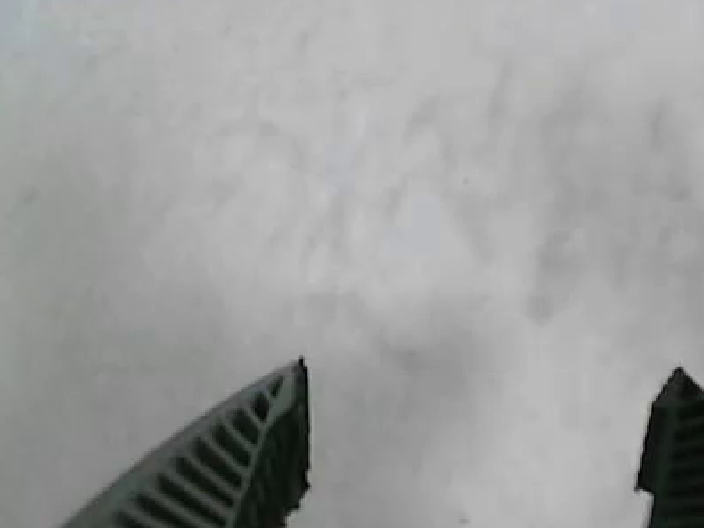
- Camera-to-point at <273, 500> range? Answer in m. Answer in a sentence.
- The estimated depth of the point at <273, 500> from the camera is 0.105 meters.
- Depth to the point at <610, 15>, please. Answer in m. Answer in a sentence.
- Measured from the camera, the point at <610, 15> is 0.173 meters away.
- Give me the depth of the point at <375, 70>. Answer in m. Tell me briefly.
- The point at <375, 70> sits 0.176 meters from the camera.
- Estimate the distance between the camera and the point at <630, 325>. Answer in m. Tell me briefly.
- The depth at the point at <630, 325> is 0.155 meters.
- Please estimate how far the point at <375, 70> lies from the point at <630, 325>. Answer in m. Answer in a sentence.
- The Euclidean distance from the point at <375, 70> to the point at <630, 325> measures 0.075 meters.
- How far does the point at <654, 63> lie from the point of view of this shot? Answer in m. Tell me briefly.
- The depth at the point at <654, 63> is 0.169 meters.
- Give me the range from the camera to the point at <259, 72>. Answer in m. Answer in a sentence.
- The distance between the lens and the point at <259, 72> is 0.179 meters.
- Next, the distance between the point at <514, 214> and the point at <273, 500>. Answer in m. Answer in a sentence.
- The segment joining the point at <514, 214> and the point at <273, 500> has a length of 0.083 meters.
